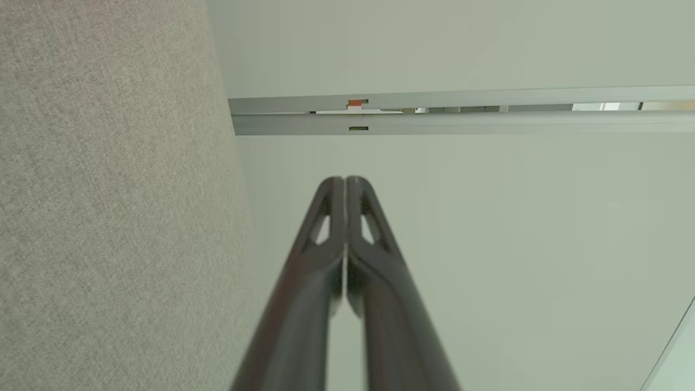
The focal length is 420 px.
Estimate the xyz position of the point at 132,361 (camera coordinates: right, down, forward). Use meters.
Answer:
(-0.128, 0.099, 0.249)

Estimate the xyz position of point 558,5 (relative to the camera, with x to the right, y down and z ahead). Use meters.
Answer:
(0.322, -0.289, 0.625)

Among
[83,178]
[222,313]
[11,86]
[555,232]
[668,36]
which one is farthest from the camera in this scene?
[555,232]

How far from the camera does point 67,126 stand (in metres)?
0.194

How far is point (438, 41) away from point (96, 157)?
1.877 feet

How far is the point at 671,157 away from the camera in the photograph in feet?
2.549

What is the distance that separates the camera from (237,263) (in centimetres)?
42.6

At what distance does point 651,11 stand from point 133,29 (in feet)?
2.402

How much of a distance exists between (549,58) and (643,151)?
0.275 meters

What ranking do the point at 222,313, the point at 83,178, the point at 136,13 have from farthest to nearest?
the point at 222,313
the point at 136,13
the point at 83,178

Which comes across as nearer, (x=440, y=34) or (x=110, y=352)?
(x=110, y=352)

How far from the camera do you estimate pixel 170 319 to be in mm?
291

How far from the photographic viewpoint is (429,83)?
0.702m

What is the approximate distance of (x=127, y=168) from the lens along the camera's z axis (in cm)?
24.2

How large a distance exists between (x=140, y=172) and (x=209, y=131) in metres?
0.114

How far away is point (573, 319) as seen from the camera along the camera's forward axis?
3.401ft

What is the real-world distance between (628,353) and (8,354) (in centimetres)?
132.3

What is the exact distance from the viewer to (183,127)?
0.308 meters

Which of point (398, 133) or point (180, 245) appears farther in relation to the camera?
point (398, 133)

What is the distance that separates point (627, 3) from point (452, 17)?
26.2cm

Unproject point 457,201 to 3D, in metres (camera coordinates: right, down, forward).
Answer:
(0.221, 0.011, 0.844)

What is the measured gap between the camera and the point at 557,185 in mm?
818

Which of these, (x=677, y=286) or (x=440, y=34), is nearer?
(x=440, y=34)
